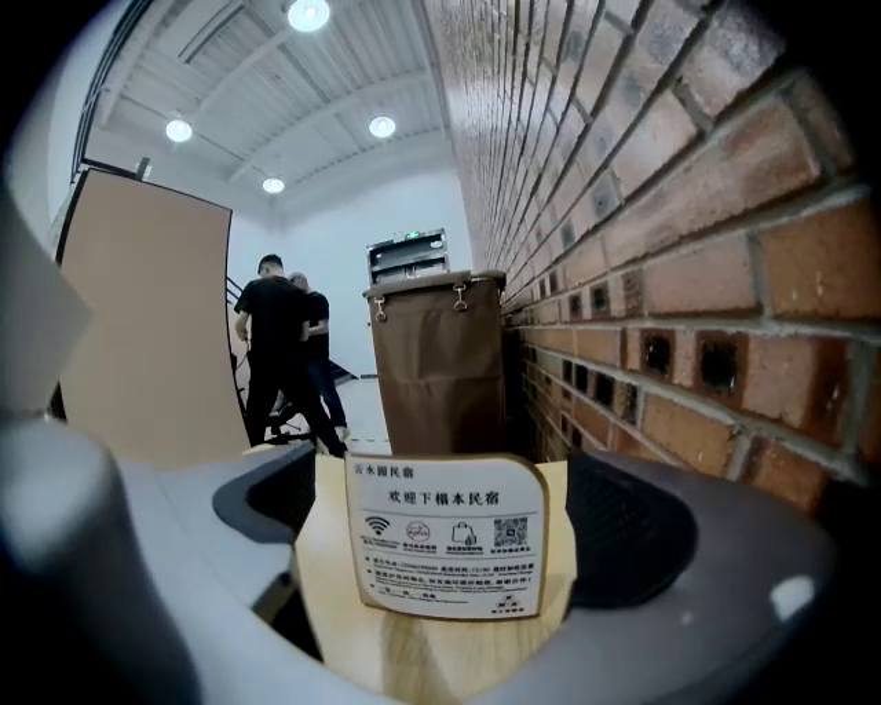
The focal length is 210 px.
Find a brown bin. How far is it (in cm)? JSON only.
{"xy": [435, 327], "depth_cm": 53.7}
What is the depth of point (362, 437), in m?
2.023
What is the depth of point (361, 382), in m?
4.656
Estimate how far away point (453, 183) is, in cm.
393.1
